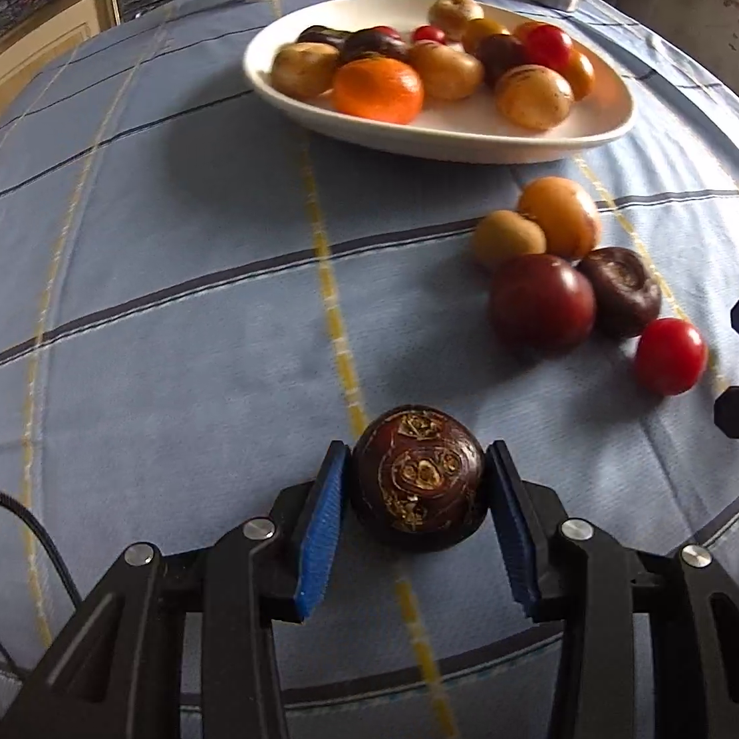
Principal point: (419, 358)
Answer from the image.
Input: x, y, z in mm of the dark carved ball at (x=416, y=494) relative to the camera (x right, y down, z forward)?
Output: [0, 36, 100]
